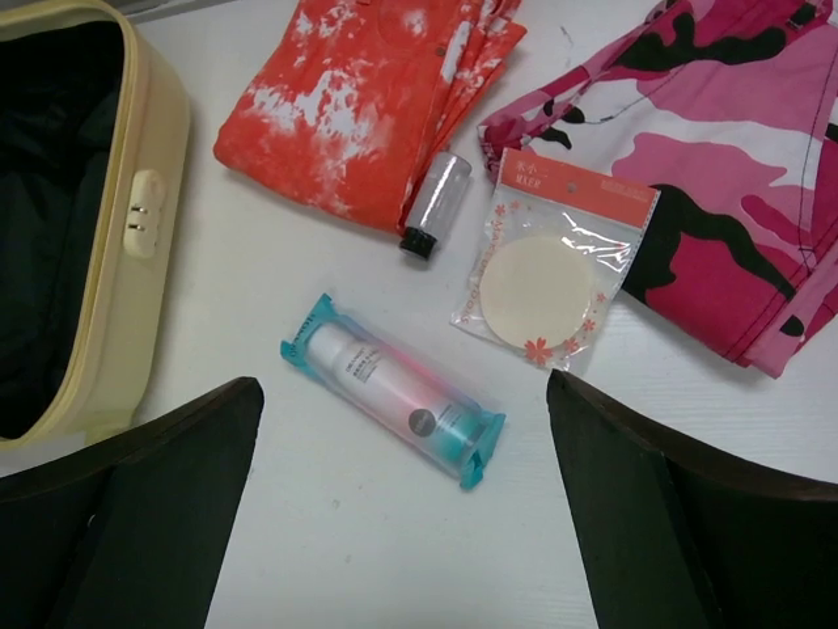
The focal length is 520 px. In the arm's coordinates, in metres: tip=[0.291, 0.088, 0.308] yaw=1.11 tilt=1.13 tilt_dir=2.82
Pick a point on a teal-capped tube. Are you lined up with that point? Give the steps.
Teal-capped tube: pixel (373, 374)
Where the gripper would land if lowered vertically: (520, 422)
Error right in the image: about -0.108 m
Error up in the image: about 0.039 m
Image right, in the arm's axes = (cos(yaw), sin(yaw)) = (cos(1.11), sin(1.11)) = (0.445, 0.896)
Image up, in the arm's axes = (-sin(yaw), cos(yaw)) = (-0.896, 0.445)
Move = error right * image right + error up * image up = -0.108 * (0.445, 0.896) + 0.039 * (-0.896, 0.445) = (-0.083, -0.079) m
New position = tip + move = (0.291, 0.088) + (-0.083, -0.079) = (0.208, 0.009) m
Distance to move = sqrt((-0.083)^2 + (-0.079)^2) = 0.115 m
Lined up (within 0.02 m)? 0.115 >= 0.02, so no
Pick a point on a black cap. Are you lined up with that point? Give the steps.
Black cap: pixel (418, 244)
Where the gripper would land if lowered vertically: (520, 422)
Error right in the image: about -0.072 m
Error up in the image: about 0.147 m
Image right, in the arm's axes = (cos(yaw), sin(yaw)) = (cos(1.11), sin(1.11)) = (0.445, 0.896)
Image up, in the arm's axes = (-sin(yaw), cos(yaw)) = (-0.896, 0.445)
Move = error right * image right + error up * image up = -0.072 * (0.445, 0.896) + 0.147 * (-0.896, 0.445) = (-0.164, 0.001) m
New position = tip + move = (0.291, 0.088) + (-0.164, 0.001) = (0.127, 0.089) m
Distance to move = sqrt((-0.164)^2 + 0.001^2) = 0.164 m
Lined up (within 0.02 m)? 0.164 >= 0.02, so no
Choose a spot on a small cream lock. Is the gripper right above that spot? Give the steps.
Small cream lock: pixel (142, 210)
Where the gripper would land if lowered vertically: (520, 422)
Error right in the image: about -0.307 m
Error up in the image: about 0.187 m
Image right, in the arm's axes = (cos(yaw), sin(yaw)) = (cos(1.11), sin(1.11)) = (0.445, 0.896)
Image up, in the arm's axes = (-sin(yaw), cos(yaw)) = (-0.896, 0.445)
Move = error right * image right + error up * image up = -0.307 * (0.445, 0.896) + 0.187 * (-0.896, 0.445) = (-0.304, -0.192) m
New position = tip + move = (0.291, 0.088) + (-0.304, -0.192) = (-0.013, -0.104) m
Distance to move = sqrt((-0.304)^2 + (-0.192)^2) = 0.360 m
Lined up (within 0.02 m)? 0.360 >= 0.02, so no
